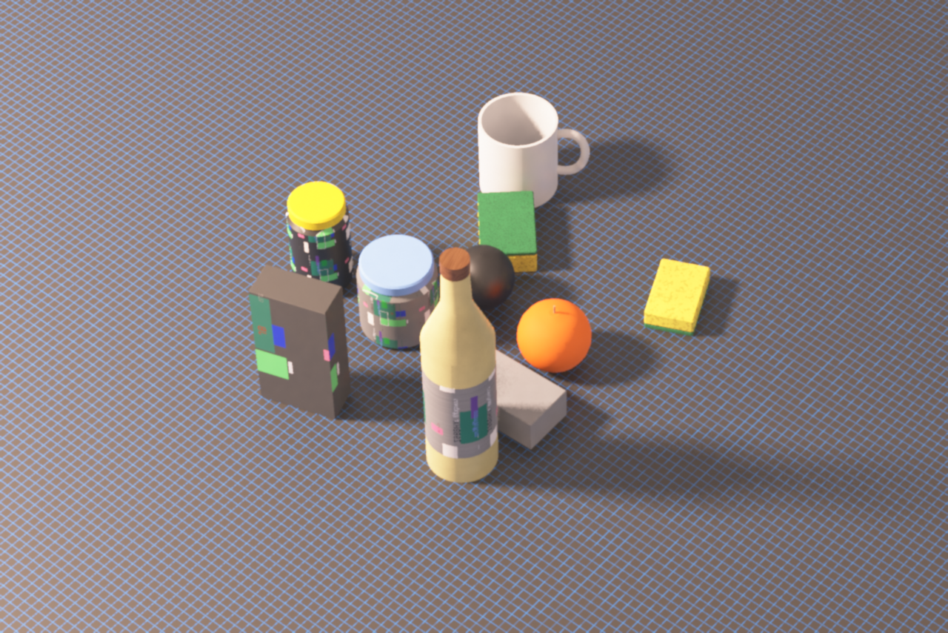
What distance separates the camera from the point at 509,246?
9.942 feet

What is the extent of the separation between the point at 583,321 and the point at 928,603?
0.481 m

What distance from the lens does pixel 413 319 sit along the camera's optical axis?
9.639ft

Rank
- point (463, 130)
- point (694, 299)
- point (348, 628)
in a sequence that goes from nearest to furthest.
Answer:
point (348, 628), point (694, 299), point (463, 130)

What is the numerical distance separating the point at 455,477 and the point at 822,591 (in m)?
0.401

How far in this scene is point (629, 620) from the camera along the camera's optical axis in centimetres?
272.0

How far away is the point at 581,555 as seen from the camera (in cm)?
277.7

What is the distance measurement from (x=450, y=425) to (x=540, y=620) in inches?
8.73

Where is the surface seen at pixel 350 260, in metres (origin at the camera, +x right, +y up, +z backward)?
(-0.138, 0.062, -3.016)

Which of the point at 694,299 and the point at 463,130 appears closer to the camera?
the point at 694,299

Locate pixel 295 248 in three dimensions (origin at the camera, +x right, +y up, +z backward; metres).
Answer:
(-0.197, 0.075, -2.983)

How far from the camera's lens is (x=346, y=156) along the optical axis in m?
3.181

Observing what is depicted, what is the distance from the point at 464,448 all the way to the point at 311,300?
8.69 inches

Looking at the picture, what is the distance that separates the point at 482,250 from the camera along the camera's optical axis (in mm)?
2973

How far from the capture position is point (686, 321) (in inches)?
116.57

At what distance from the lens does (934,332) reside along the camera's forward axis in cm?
297.3

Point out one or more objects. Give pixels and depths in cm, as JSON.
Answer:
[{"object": "jar", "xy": [320, 233], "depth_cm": 295.2}, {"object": "sponge", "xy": [509, 226], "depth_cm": 305.1}]

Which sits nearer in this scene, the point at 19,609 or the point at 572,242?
the point at 19,609
